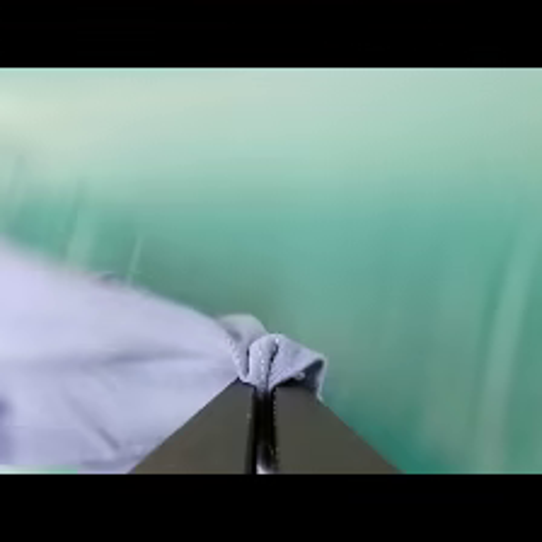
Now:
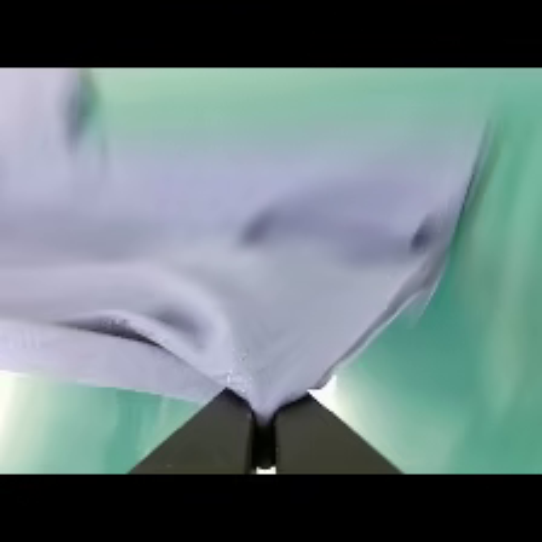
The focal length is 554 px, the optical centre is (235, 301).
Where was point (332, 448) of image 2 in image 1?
on the gripper
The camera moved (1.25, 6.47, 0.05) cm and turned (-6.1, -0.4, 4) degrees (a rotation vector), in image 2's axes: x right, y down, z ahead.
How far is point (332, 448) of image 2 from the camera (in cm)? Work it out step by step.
Match in image 1: it moves with the camera, so can't triangulate
Depth by eye ≈ 11.5 cm
